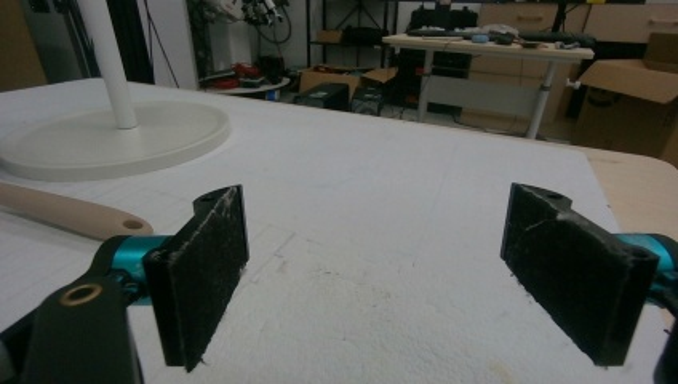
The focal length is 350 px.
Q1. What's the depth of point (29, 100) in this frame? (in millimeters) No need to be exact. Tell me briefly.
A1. Point (29, 100) appears at a camera distance of 498 millimetres.

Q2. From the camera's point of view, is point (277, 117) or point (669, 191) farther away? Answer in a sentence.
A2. Between point (669, 191) and point (277, 117), the more distant from the lens is point (277, 117).

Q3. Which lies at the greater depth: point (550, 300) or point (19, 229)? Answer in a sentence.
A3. Between point (550, 300) and point (19, 229), the one lying at greater depth is point (19, 229).

